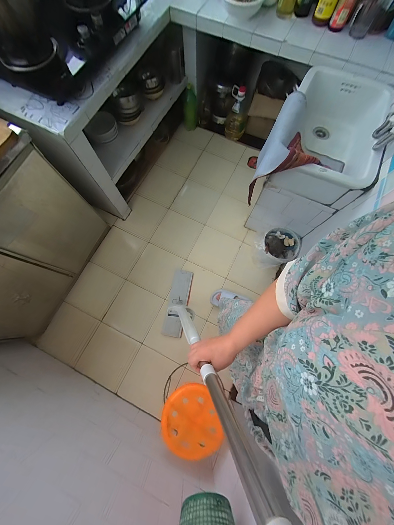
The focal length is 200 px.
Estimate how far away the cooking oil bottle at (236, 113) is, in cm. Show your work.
Opposite edges: (240, 86), (233, 140)
Physical span ≈ 40.7 cm
Span in the image = √((240 - 233)² + (140 - 86)²) = 54 px
Distance = focal length · physical span / span in the image = 200 · 40.7 / 54 = 150.7 cm
